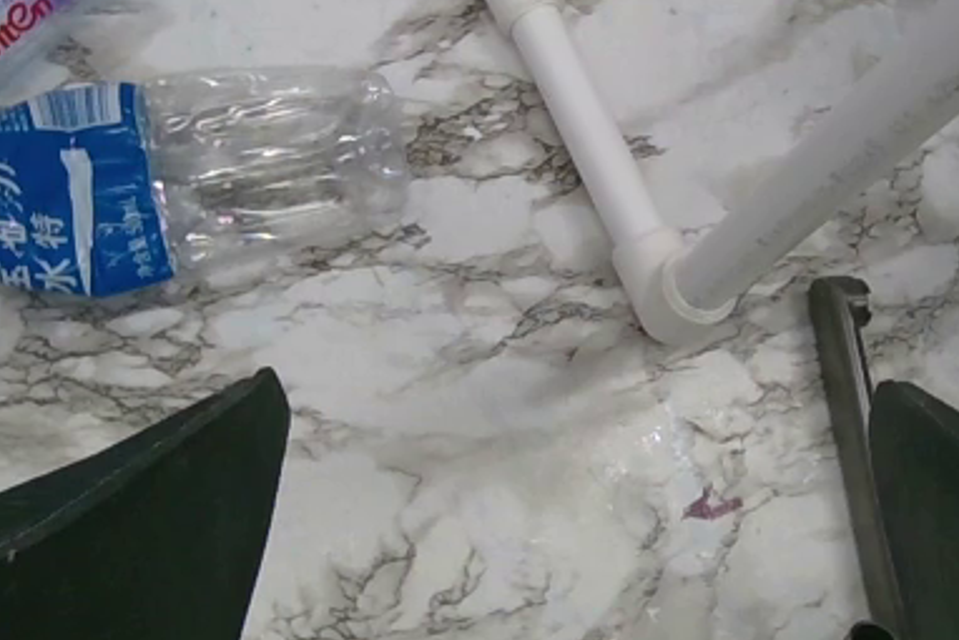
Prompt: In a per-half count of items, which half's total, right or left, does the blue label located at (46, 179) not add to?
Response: right

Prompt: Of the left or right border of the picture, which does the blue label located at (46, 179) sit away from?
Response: right

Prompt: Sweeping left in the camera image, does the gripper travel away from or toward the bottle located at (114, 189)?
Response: toward

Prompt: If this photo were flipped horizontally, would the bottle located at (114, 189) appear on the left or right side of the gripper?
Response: right

